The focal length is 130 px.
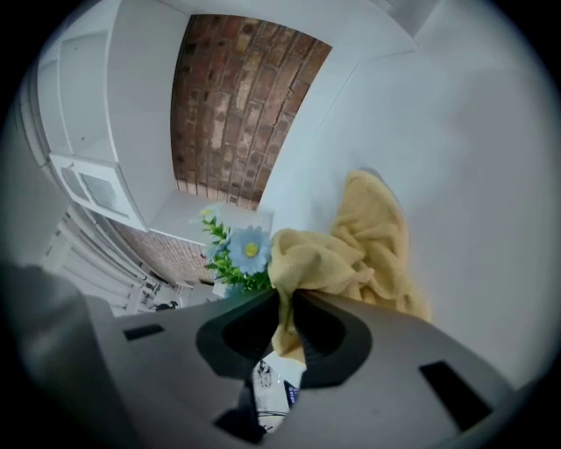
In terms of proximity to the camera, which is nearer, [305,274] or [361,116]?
[305,274]

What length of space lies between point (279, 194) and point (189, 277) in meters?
2.45

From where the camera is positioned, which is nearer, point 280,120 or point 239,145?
point 280,120

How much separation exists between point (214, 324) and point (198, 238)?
0.51 m

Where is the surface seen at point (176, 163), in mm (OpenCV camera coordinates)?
(-520, -289, 502)

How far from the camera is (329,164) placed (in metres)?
0.26

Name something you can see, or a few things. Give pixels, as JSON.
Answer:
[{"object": "crumpled yellow cloth", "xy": [355, 250]}]

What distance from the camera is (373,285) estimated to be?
0.368 feet

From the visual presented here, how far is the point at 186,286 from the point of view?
91.40 inches

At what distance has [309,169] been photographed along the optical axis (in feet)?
1.15

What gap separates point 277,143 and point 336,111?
10.13 inches

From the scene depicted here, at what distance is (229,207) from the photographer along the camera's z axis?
0.61 m

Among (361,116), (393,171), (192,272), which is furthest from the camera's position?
(192,272)

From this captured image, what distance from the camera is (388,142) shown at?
12.7cm

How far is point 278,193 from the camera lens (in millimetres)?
560

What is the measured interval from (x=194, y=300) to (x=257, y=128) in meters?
2.54

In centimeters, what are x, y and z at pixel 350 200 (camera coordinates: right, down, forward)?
(8.0, -2.8, 15.1)

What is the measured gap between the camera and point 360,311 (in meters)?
0.06
